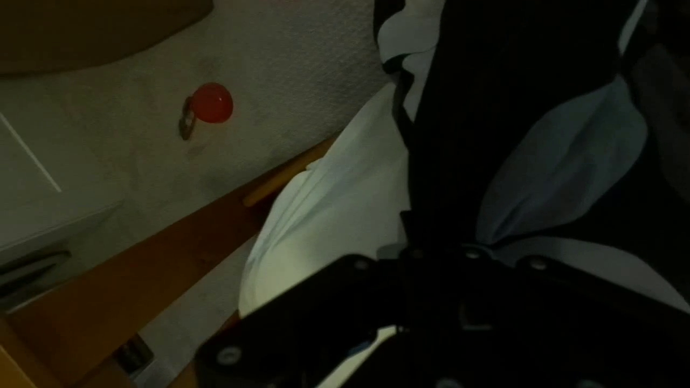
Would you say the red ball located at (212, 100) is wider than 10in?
No.
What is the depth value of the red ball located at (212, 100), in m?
1.131m or so.
